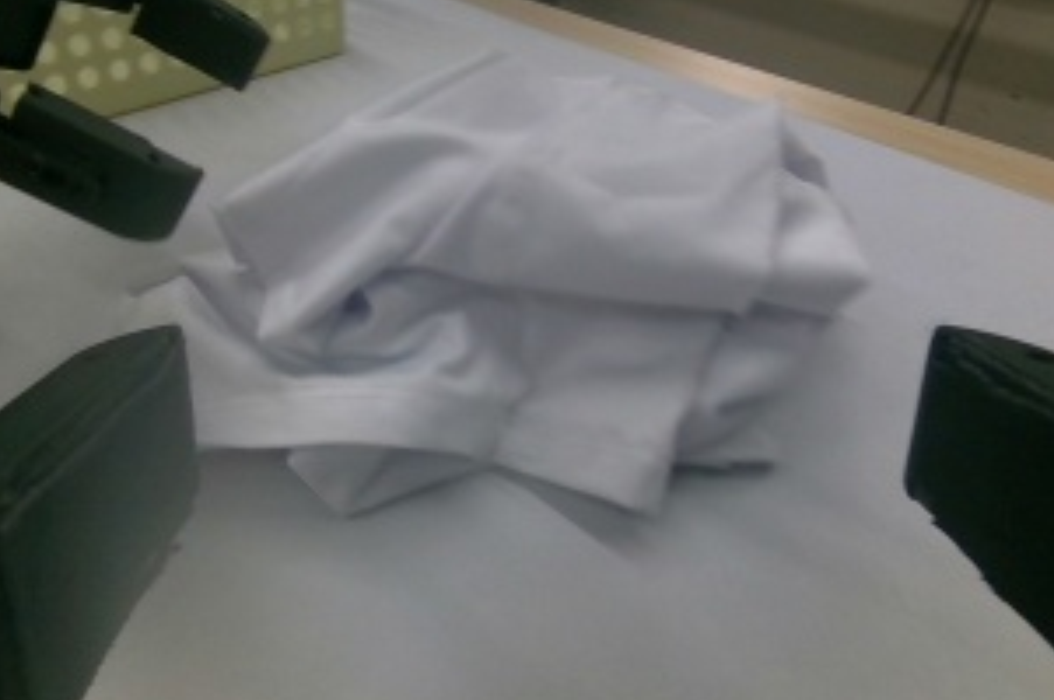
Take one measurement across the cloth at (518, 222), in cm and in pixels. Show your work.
Real size ≈ 11.2 cm
Endpoints: (518, 64), (518, 470)
Size in pixels = 470 − 64 = 406 px
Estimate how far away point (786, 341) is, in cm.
19.0
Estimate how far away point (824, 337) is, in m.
0.247
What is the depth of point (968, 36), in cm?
120.9
